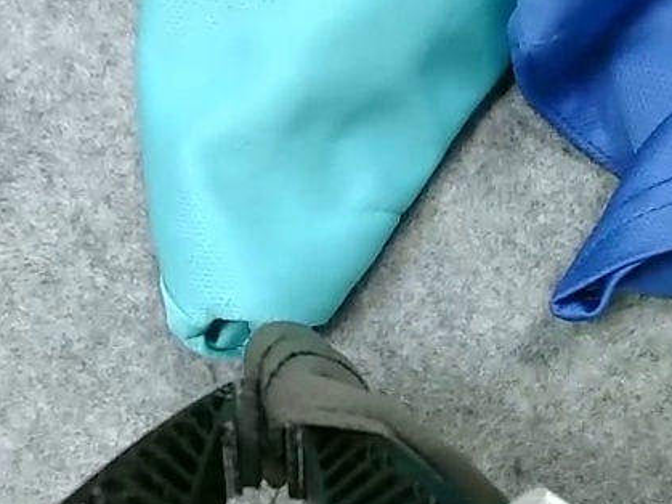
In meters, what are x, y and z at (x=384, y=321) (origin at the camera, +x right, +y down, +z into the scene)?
(0.013, 0.018, 0.191)

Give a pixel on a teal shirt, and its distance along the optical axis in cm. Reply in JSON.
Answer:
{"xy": [318, 114], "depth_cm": 16.4}

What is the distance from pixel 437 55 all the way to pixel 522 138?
0.038 metres

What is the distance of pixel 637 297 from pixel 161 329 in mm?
124

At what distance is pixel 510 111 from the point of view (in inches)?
7.71

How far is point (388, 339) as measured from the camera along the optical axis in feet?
0.626

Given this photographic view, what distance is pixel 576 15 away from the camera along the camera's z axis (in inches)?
6.66

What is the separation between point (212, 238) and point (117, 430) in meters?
0.063

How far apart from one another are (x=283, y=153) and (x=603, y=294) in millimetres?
82

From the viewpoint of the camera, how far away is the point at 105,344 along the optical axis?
0.622ft

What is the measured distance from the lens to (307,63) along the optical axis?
0.159 metres

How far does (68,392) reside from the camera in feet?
0.617

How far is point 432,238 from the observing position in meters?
0.193

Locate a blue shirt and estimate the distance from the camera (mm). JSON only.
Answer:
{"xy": [671, 84], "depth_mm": 184}

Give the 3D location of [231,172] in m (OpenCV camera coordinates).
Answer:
(-0.023, -0.018, 0.163)

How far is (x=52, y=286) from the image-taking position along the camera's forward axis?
0.190m
